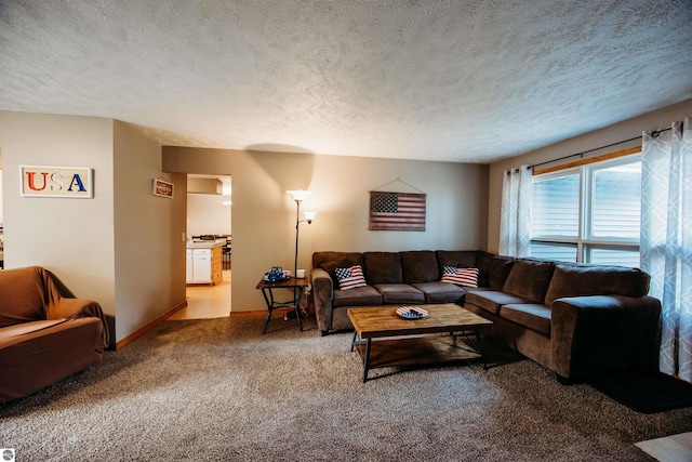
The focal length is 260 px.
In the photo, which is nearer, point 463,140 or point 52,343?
point 52,343

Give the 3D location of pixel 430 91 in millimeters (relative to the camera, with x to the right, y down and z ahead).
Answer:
(680, -1118, 2045)

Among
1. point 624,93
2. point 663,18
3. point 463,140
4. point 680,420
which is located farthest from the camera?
point 463,140

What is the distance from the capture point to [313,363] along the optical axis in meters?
2.41

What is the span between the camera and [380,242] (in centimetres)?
416

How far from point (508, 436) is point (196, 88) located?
328 centimetres

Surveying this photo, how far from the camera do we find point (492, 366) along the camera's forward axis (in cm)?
237

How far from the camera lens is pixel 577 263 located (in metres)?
2.92

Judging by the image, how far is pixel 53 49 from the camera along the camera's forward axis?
1574 millimetres

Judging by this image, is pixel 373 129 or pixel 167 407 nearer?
pixel 167 407

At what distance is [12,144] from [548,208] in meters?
6.13

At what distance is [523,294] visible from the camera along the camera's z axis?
9.98 feet

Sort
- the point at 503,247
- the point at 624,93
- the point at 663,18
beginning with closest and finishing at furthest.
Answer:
1. the point at 663,18
2. the point at 624,93
3. the point at 503,247

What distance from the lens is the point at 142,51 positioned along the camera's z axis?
62.4 inches

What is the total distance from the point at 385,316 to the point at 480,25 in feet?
7.28

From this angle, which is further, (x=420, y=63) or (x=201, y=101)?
(x=201, y=101)

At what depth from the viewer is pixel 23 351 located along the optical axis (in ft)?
5.88

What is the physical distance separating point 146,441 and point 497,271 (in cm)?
396

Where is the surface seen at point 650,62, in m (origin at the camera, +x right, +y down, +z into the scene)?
(1.99, -1.10, 1.67)

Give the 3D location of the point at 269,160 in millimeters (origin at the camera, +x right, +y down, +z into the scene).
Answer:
(-1135, -1047, 3799)

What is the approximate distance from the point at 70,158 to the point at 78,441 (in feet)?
8.21

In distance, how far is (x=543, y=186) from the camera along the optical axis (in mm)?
3619

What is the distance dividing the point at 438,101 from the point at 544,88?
0.78 meters
